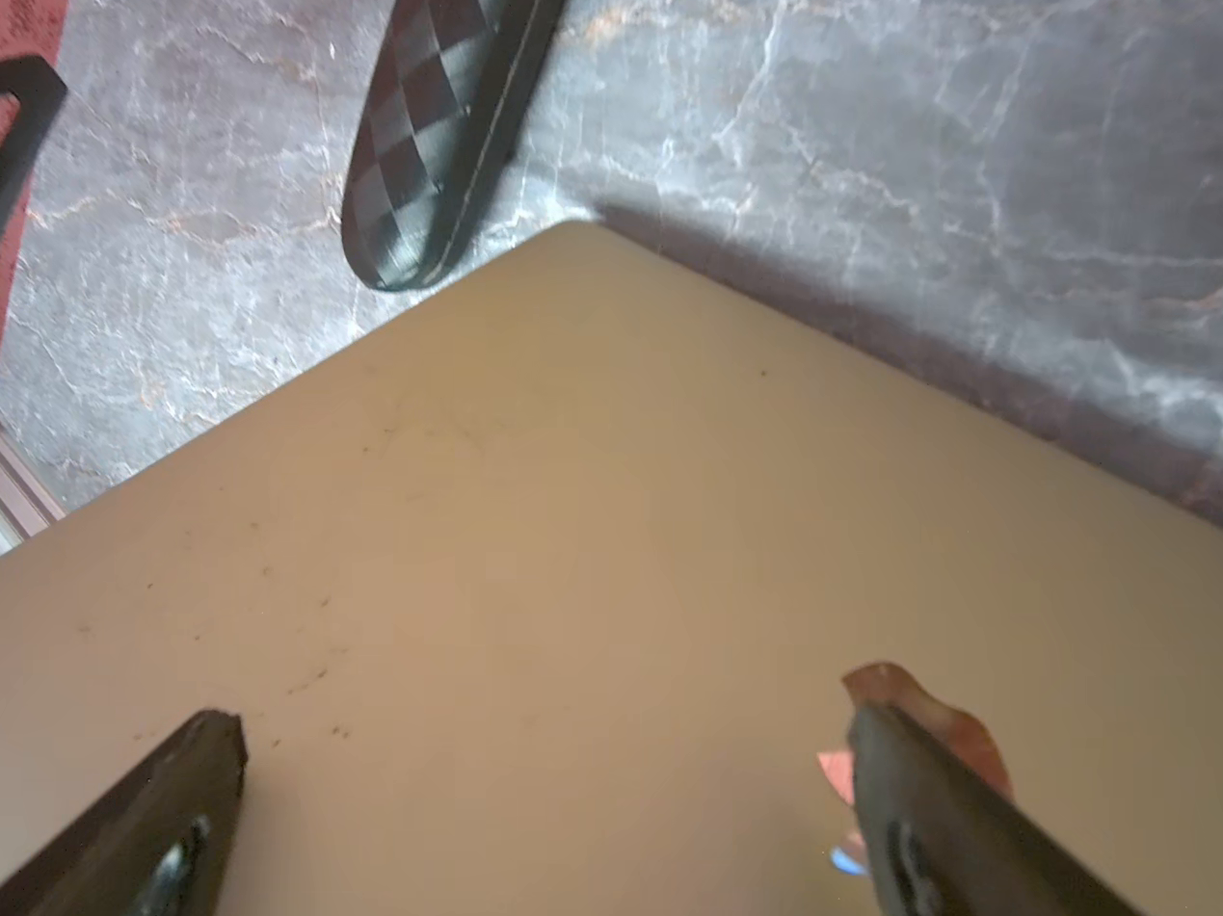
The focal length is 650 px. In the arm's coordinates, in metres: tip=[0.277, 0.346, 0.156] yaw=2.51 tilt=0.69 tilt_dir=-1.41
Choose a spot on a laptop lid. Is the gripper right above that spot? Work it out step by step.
Laptop lid: pixel (524, 513)
Spot straight below the gripper: (622, 669)
Offset right in the image: about -0.030 m
Offset up in the image: about 0.022 m
Image right, in the arm's axes = (cos(yaw), sin(yaw)) = (cos(2.51), sin(2.51)) = (-0.807, 0.590)
Image up, in the arm's axes = (-sin(yaw), cos(yaw)) = (-0.590, -0.807)
Move = offset right * image right + offset up * image up = -0.030 * (-0.807, 0.590) + 0.022 * (-0.590, -0.807) = (0.011, -0.035) m
Goal = tip + move = (0.277, 0.346) + (0.011, -0.035) = (0.288, 0.311) m
Length of the move = sqrt(0.011^2 + (-0.035)^2) = 0.037 m
Lined up (within 0.02 m)? 0.037 >= 0.02, so no
